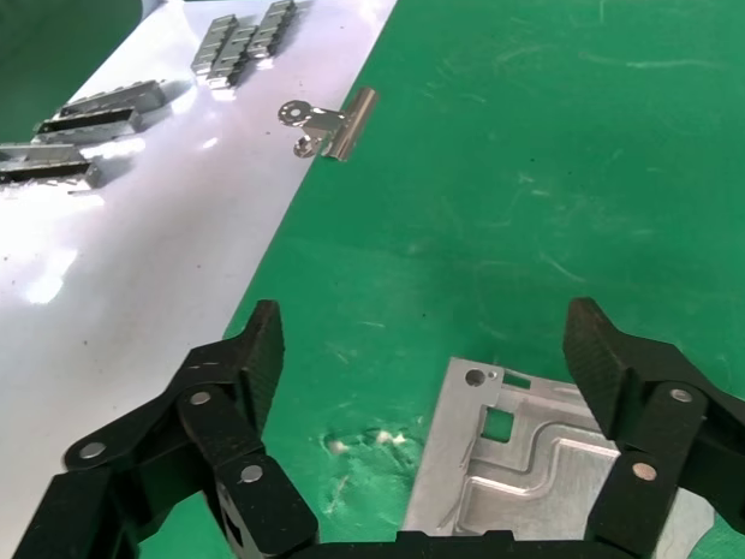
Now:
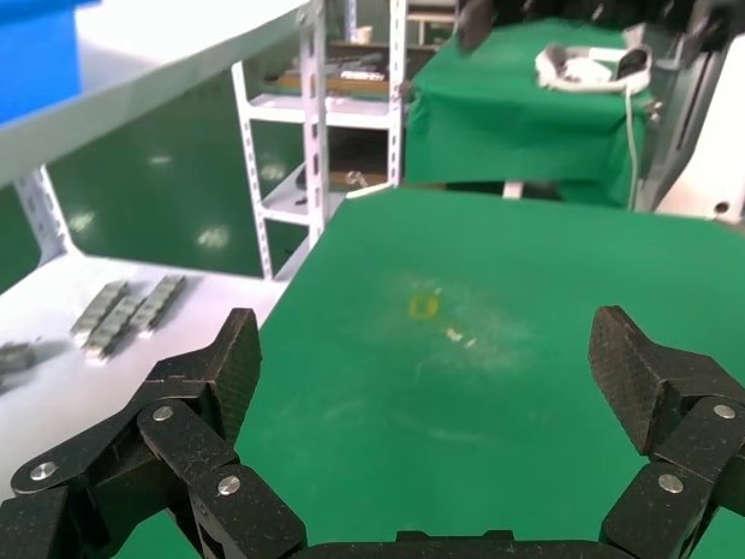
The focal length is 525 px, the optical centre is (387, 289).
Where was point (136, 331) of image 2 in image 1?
[255, 59]
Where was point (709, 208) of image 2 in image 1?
out of view
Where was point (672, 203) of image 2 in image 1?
out of view
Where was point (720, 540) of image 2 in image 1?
out of view
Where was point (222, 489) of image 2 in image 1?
on the gripper
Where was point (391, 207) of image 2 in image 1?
out of view
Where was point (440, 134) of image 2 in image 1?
out of view
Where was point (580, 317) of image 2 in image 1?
out of view
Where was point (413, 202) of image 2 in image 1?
out of view
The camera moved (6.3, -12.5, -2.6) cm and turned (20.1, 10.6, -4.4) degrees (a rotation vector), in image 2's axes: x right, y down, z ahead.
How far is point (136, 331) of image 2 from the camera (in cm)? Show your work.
Match in image 1: (255, 59)
Lens distortion: small
Without the rotation = (255, 59) rotated by (-20.1, -10.6, 4.4) degrees = (173, 237)
Disparity in y = 237 - 331 = -94 px
Pixels from centre = 237 - 289 = -52 px
Depth = (focal length × move down - pixels from centre × move ahead) / disparity = (525 × (-12.5) - (-52) × (-2.6)) / (-94) = (-6562.5 - 135.2) / (-94) = -6697.7 / (-94) = 71.3 cm
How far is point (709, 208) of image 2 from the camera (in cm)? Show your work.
Match in image 1: out of view, so can't triangulate
Depth ≈ 186.6 cm
